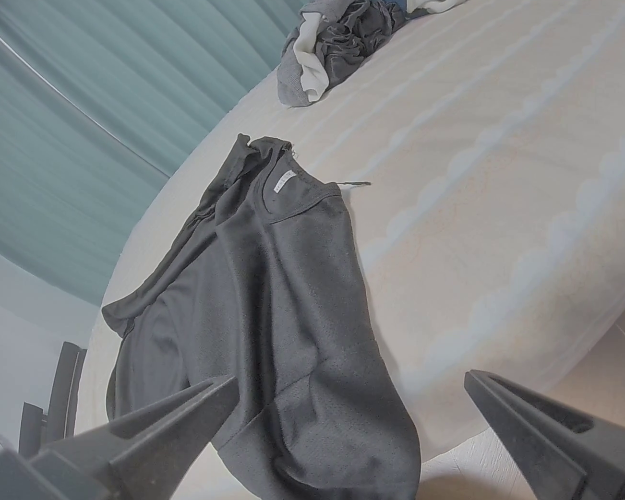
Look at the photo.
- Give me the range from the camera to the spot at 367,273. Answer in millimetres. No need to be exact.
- 153 mm
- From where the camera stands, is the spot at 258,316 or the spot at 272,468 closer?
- the spot at 272,468
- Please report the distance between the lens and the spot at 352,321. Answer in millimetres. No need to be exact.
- 132 mm
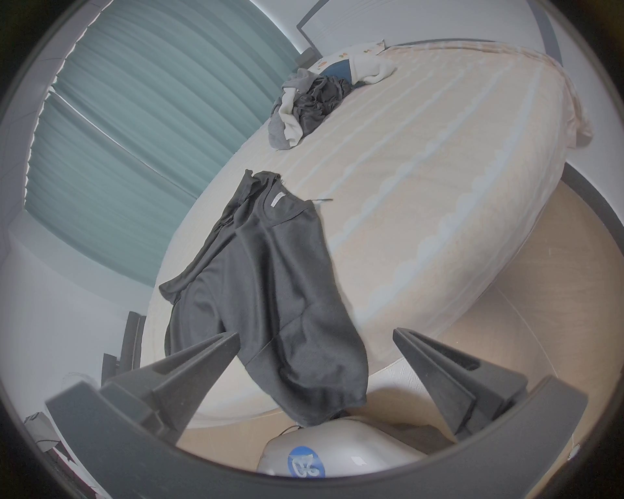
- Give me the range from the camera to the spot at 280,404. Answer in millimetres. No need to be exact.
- 135 mm
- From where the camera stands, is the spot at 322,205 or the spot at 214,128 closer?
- the spot at 322,205
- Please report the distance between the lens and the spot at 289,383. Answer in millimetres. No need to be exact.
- 138 mm
